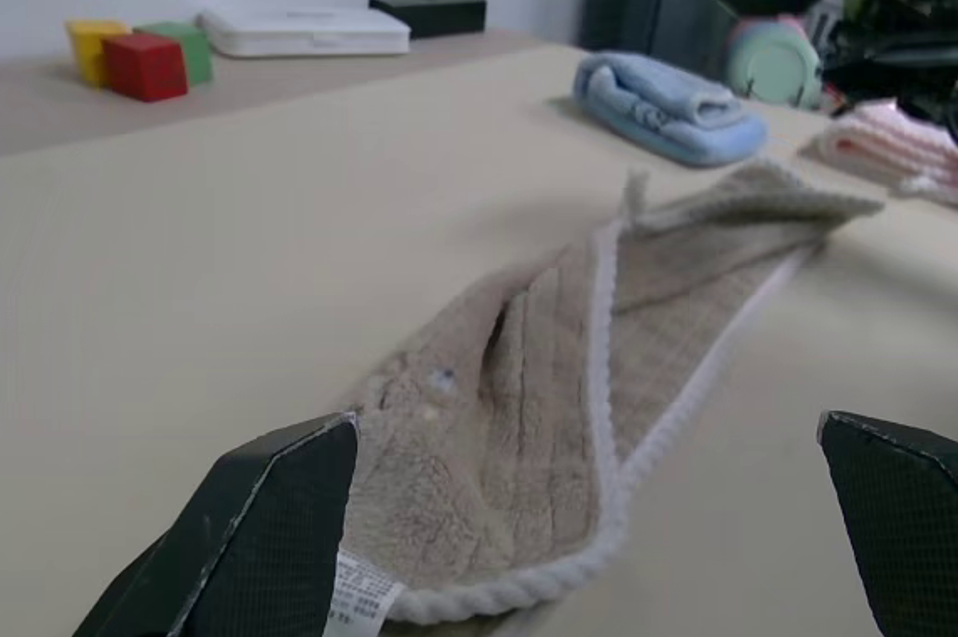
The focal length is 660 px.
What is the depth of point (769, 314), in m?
0.357
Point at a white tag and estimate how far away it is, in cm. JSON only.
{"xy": [363, 597], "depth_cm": 17.0}
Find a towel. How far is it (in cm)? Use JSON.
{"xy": [687, 116], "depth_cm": 55.8}
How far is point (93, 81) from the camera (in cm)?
51.1
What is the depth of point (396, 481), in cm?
20.7
